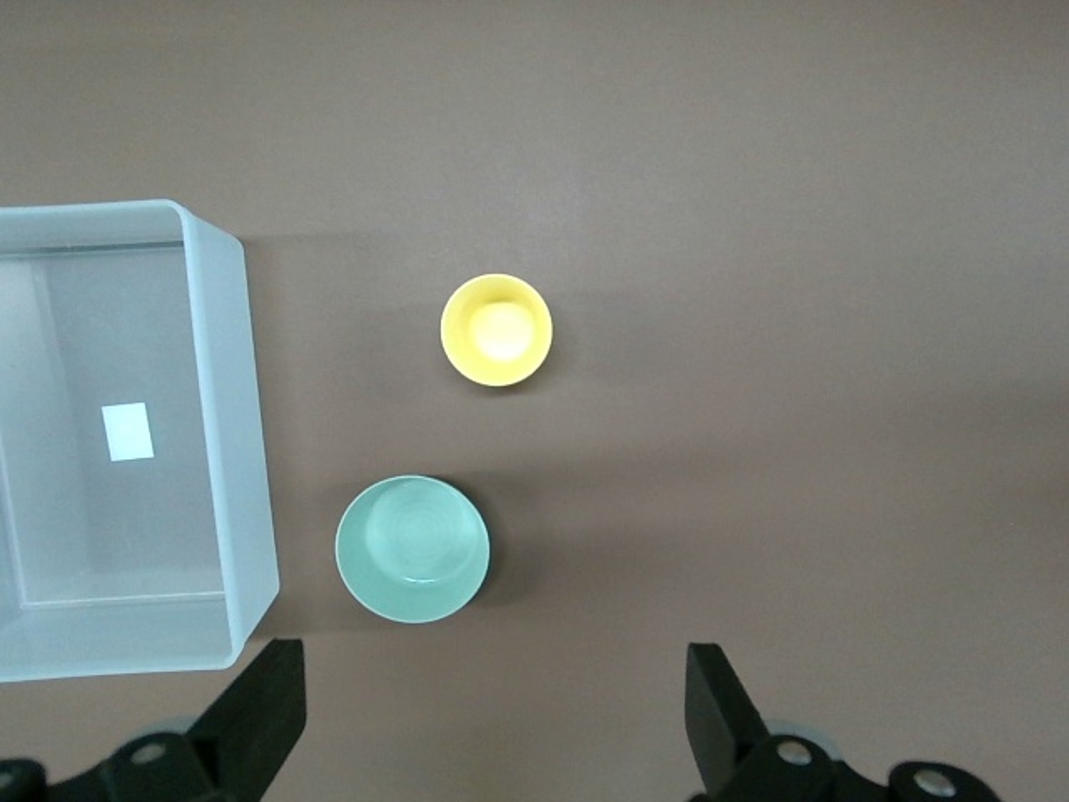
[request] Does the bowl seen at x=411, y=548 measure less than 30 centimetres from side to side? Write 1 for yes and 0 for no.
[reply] 1
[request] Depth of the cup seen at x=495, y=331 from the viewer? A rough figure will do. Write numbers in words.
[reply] Fifty-two centimetres
